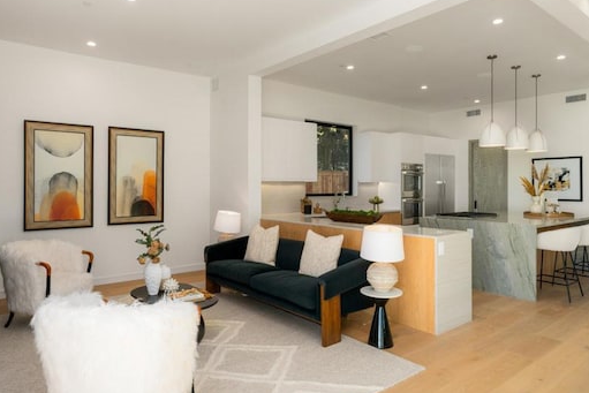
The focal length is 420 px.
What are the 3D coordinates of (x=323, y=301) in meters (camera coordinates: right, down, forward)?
(0.24, 0.89, 3.59)

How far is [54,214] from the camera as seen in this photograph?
5.25m

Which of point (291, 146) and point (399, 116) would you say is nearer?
point (291, 146)

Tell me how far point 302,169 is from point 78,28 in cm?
372

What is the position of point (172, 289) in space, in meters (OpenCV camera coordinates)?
(-1.09, 0.83, 3.73)

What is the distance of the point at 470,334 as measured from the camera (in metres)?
3.95

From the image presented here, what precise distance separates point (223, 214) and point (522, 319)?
360cm

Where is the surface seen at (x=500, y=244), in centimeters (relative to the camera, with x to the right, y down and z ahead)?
(256, 60, 532)

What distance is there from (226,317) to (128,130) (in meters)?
3.06

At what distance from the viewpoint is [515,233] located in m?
5.17

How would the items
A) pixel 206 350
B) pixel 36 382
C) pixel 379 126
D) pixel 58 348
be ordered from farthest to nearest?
pixel 379 126 → pixel 206 350 → pixel 36 382 → pixel 58 348

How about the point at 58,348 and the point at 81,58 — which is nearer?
the point at 58,348

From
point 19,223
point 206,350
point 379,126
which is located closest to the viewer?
point 206,350

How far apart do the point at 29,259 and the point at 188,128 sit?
317 centimetres

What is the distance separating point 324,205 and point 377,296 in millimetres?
4213

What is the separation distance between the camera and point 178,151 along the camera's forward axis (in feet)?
20.8

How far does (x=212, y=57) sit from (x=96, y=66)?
1.57 meters

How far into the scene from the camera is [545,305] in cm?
485

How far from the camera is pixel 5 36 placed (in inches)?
189

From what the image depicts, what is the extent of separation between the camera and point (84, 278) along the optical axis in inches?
164

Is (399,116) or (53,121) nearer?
(53,121)

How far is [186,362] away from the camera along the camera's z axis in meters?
2.21

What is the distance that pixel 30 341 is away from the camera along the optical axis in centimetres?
369
